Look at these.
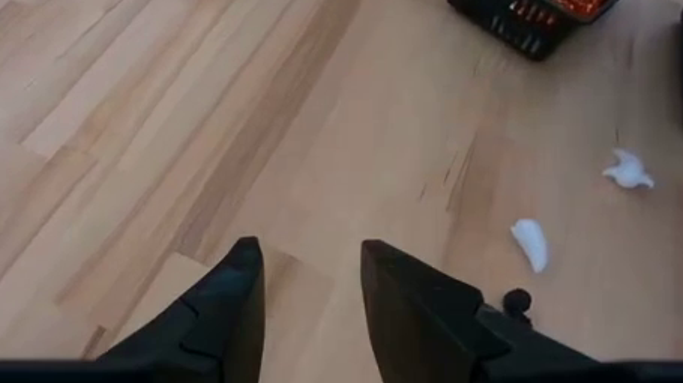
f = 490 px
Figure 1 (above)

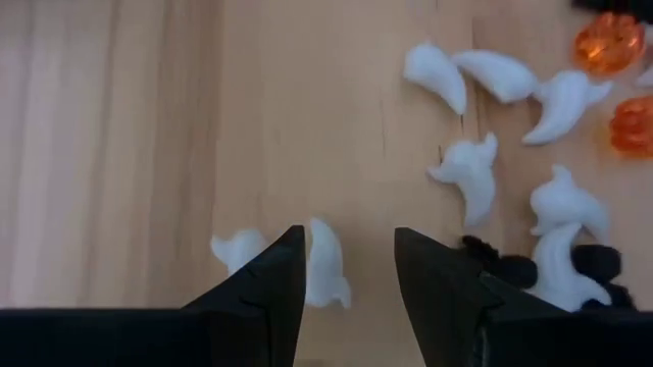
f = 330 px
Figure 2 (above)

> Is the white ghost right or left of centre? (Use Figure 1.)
right
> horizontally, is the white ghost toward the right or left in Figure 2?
right
